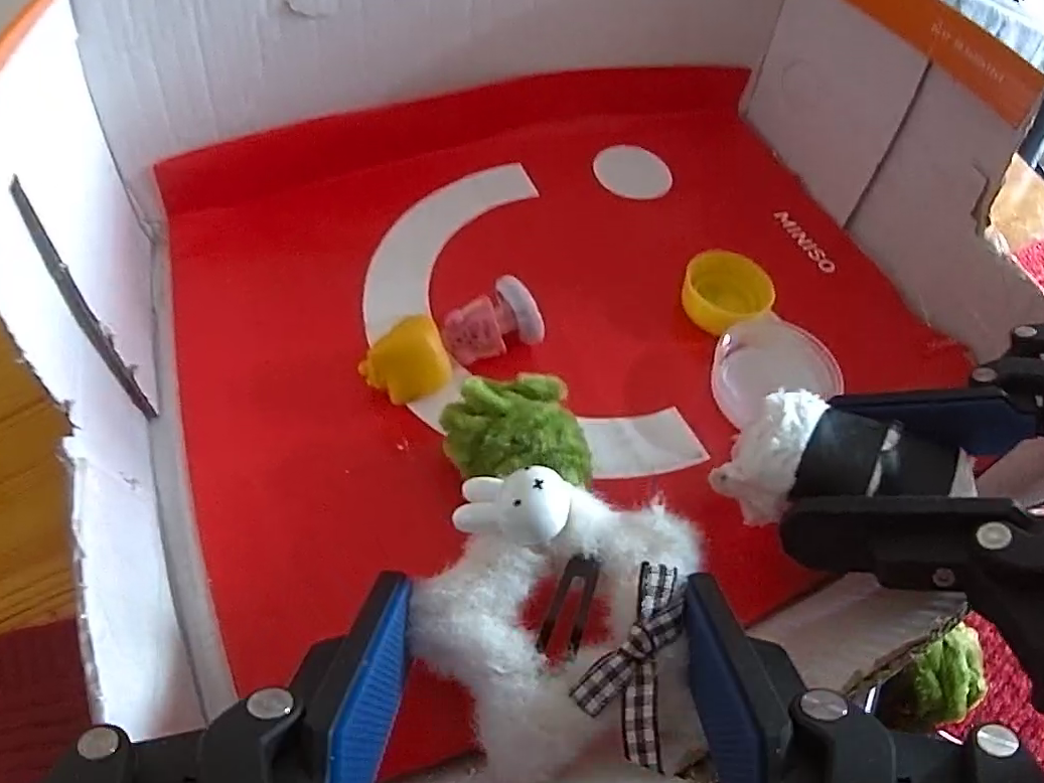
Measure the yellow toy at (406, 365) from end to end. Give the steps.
True size ≈ 2.0 cm
Edges: (389, 331), (422, 397)
Size in pixels = √((422 − 389)² + (397 − 331)²) = 74 px
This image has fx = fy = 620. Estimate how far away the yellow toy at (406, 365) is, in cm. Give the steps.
Depth = focal length × true size ÷ size in pixels = 620 × 2.0 ÷ 74 = 16.8 cm
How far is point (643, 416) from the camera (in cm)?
17.3
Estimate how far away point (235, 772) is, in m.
0.061
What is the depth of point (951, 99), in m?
0.162
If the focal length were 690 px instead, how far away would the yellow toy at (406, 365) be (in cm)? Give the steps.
Depth = focal length × true size ÷ size in pixels = 690 × 2.0 ÷ 74 = 18.6 cm
